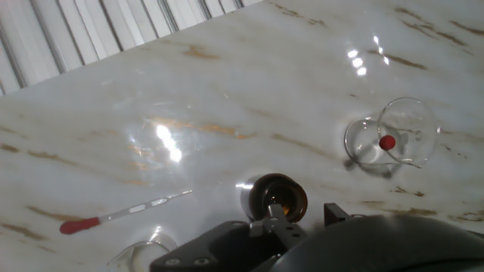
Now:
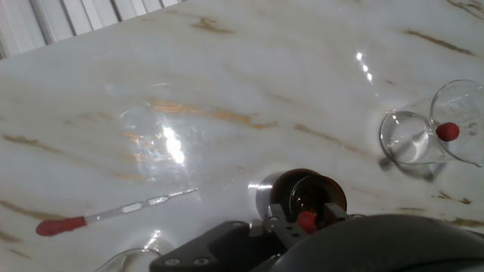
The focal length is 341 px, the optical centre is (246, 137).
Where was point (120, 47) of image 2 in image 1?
[123, 74]
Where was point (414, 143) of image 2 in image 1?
[374, 146]
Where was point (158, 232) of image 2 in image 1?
[159, 227]
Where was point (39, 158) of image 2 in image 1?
[59, 169]
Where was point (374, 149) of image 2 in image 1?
[339, 152]
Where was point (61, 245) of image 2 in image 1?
[80, 241]
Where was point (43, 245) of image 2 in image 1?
[65, 241]
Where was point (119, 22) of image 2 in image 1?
[121, 52]
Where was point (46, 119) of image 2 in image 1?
[63, 137]
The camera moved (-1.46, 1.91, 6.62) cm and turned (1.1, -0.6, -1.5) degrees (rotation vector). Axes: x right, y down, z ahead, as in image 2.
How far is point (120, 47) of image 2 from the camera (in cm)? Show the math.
In image 1: (123, 74)
Lens distortion: small
With the camera's turn undone = (123, 74) rotated by (-1.1, 0.6, 1.5) degrees = (129, 78)
Shift in y = 78 − 47 = 31 px
Pixels from centre = 78 − 137 = -59 px
Depth = (focal length × move down − pixels from centre × move ahead) / shift = (341 × 1.91 − (-59) × 6.62) / 31 = (651.31 − (-390.58)) / 31 = 1041.89 / 31 = 33.6 cm
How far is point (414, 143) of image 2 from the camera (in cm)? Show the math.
In image 1: (374, 146)
Lens distortion: small
With the camera's turn undone = (374, 146) rotated by (-1.1, 0.6, 1.5) degrees = (378, 156)
Shift in x = 378 − 414 = -36 px
Pixels from centre = 378 − 246 = 132 px
Depth = (focal length × move right − pixels from centre × move ahead) / shift = (341 × (-1.46) − 132 × 6.62) / (-36) = (-497.86 − 873.84) / (-36) = -1371.7 / (-36) = 38.1 cm
